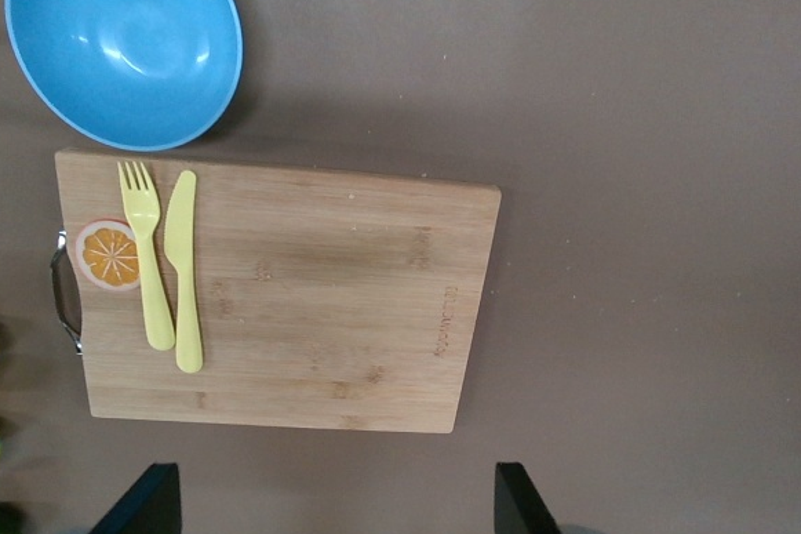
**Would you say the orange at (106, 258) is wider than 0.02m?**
Yes

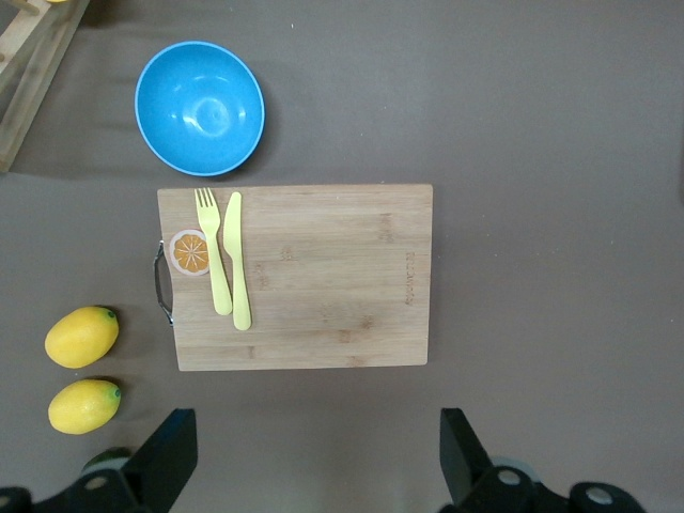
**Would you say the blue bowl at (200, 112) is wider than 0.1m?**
Yes

